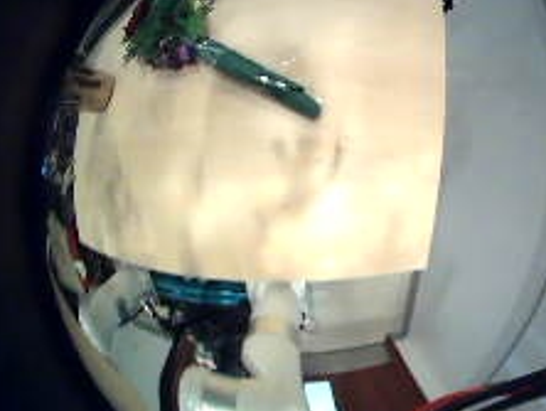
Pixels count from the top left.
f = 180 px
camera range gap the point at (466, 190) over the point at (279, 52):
261 mm
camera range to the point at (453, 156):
642 mm
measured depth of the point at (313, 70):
291 mm
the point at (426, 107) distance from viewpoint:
251 mm
